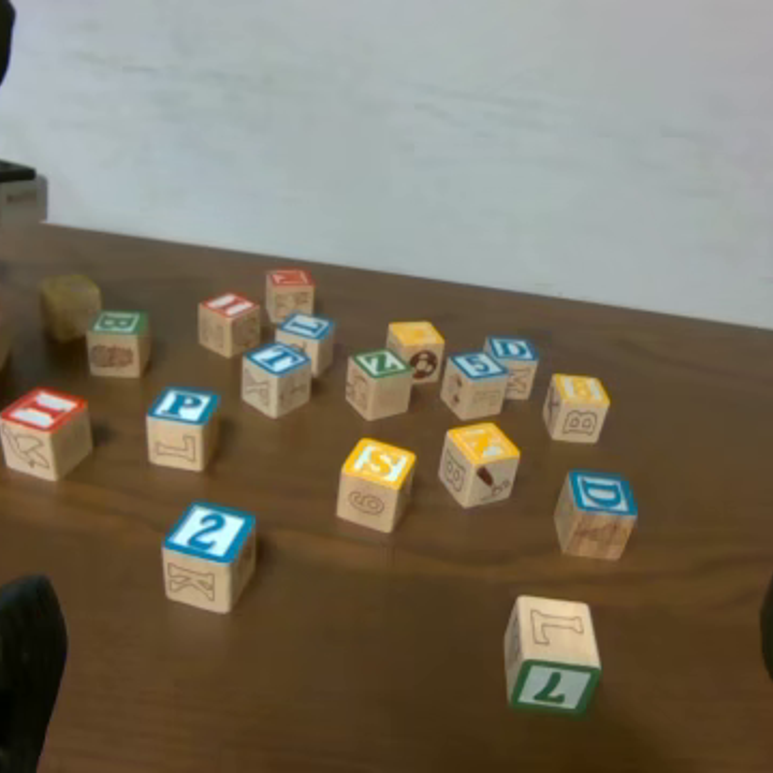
[request] Which way should I push the cube at (550,634) to get it closer to the block at (211,540): right or left, from the camera's view? Answer in JSON.
[reply] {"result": "left"}
[request] Suppose the cube at (550,634) was accidentally set down in the block at (211,540)'s spot. To return it, should it go left or right in this view? Answer in JSON.
[reply] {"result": "right"}
